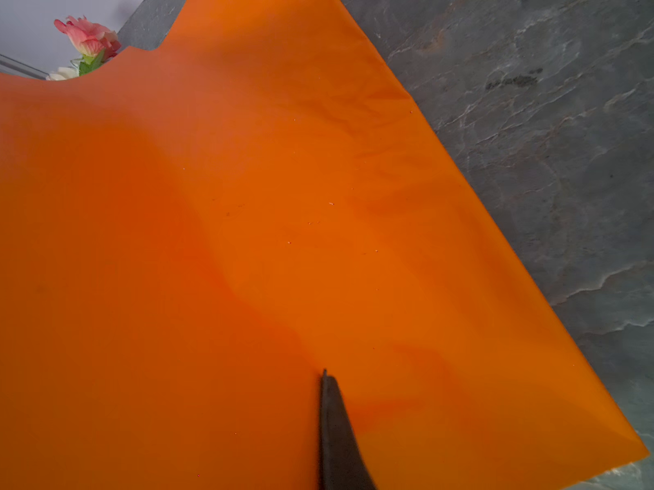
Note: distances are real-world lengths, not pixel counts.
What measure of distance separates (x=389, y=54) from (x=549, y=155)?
0.424 ft

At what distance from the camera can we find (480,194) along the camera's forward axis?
6.94 inches

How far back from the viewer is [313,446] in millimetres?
74

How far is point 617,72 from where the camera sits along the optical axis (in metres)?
0.15

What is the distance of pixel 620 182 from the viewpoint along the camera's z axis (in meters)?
0.14

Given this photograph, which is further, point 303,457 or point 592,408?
point 592,408

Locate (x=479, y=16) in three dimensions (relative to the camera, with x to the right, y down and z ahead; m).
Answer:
(0.100, -0.141, 0.180)

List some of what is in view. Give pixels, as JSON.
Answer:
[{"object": "orange paper", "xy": [220, 233]}]

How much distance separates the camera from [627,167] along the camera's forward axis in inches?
5.65

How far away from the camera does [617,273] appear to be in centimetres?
14.5

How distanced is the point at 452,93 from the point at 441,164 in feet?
0.15

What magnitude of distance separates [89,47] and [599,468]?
73.1 cm

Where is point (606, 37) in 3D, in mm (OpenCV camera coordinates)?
(149, -104, 149)

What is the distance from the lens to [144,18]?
1.431ft

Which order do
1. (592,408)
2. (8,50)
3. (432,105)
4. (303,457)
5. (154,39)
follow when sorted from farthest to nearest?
(8,50) > (154,39) > (432,105) > (592,408) > (303,457)

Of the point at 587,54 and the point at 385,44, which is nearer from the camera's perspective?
the point at 587,54

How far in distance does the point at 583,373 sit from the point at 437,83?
0.18 metres

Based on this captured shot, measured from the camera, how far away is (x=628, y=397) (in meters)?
0.14
